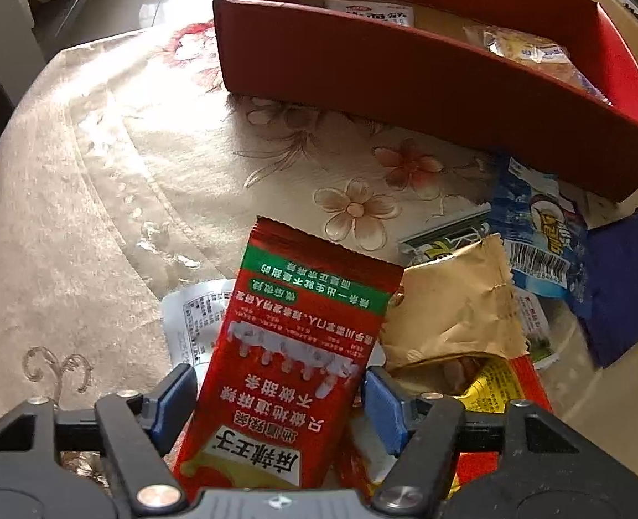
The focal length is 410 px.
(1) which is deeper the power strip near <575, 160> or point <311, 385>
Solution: Not in frame
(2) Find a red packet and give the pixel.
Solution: <292, 354>
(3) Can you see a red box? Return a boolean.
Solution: True
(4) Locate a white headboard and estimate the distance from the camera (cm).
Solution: Not in view
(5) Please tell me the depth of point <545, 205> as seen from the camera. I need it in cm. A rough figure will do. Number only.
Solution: 20
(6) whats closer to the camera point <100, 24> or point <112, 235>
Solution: point <112, 235>
